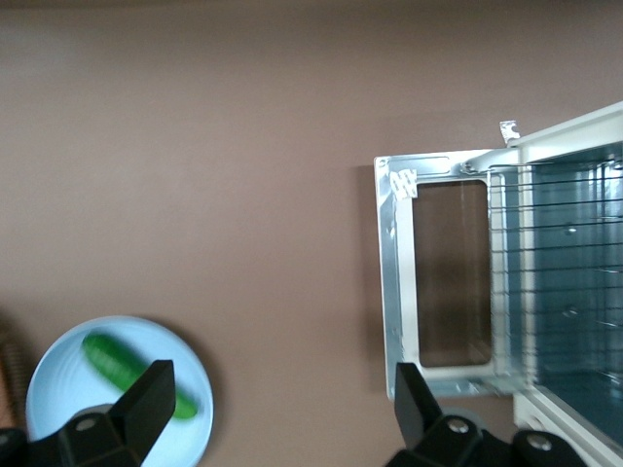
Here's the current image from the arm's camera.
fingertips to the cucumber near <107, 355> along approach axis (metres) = 0.27
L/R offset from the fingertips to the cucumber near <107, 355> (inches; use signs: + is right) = -9
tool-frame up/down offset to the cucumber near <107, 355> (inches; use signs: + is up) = -5
